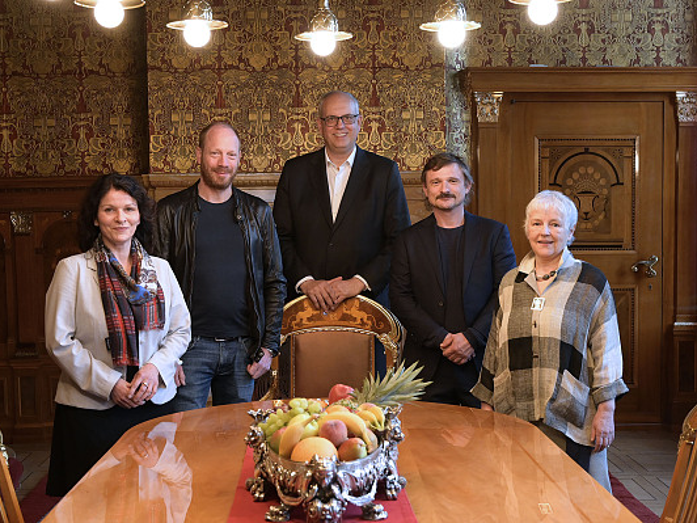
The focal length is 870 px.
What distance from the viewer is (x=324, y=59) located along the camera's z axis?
5635mm

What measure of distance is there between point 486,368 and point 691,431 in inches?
47.5

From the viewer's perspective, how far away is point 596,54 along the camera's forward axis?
5949 millimetres

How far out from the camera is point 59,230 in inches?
232

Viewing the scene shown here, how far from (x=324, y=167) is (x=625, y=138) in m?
2.71

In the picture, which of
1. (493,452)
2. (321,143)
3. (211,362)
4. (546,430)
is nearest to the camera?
(493,452)

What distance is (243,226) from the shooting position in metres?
3.73

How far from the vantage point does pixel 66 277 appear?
313cm

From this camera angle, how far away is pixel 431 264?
3.74 meters

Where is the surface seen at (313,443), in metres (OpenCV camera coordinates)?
(-0.07, 0.38, 1.82)

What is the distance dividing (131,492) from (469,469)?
820 mm

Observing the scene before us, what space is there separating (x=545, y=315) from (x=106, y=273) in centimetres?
158

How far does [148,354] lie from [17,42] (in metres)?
3.47

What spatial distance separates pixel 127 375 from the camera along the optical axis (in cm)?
315

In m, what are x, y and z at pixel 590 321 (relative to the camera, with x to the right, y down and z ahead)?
(0.84, 0.21, 3.06)

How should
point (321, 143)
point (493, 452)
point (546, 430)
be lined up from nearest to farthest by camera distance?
point (493, 452) → point (546, 430) → point (321, 143)

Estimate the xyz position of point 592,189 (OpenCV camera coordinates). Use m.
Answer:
(1.68, -0.50, 6.05)

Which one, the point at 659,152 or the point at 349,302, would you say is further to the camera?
the point at 659,152

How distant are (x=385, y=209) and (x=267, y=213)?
678 mm

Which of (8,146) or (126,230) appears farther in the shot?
(8,146)

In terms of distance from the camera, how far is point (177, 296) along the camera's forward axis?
11.0 feet

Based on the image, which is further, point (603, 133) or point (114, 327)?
point (603, 133)

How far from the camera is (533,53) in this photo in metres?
5.91
